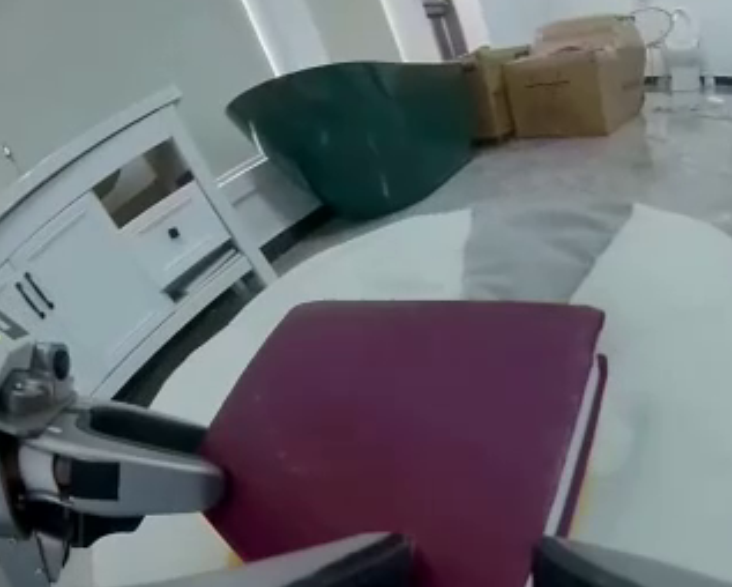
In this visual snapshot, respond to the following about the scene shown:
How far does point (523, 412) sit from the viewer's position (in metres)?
0.097

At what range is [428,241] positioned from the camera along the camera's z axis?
0.622 m

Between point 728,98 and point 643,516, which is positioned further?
point 728,98

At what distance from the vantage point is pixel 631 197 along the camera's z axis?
891 millimetres

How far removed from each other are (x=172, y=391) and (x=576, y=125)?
6.589 ft

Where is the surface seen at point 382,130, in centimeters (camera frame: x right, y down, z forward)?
(4.0, -62.1, 134.7)

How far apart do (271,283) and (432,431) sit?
1.240m

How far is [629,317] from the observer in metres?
0.258

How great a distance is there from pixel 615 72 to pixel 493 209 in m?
1.678

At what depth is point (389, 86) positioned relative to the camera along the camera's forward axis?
1281mm

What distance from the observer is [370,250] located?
684 mm

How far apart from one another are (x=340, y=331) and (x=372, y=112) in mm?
1321

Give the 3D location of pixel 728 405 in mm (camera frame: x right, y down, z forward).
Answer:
(236, 64, 143)

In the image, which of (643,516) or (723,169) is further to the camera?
(723,169)

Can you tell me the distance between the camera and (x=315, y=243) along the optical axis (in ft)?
5.535

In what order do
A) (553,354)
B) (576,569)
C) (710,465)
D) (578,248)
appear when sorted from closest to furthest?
(576,569)
(553,354)
(710,465)
(578,248)

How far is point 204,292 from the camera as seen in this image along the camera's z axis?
3.813ft

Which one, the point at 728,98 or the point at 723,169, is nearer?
the point at 723,169

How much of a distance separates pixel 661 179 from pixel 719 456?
121.4 cm

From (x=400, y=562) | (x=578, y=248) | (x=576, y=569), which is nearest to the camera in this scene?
(x=576, y=569)

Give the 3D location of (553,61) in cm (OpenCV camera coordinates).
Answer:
(84.0, -122.6, 151.1)

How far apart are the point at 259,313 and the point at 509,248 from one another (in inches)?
17.17

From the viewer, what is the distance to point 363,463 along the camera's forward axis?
116 mm
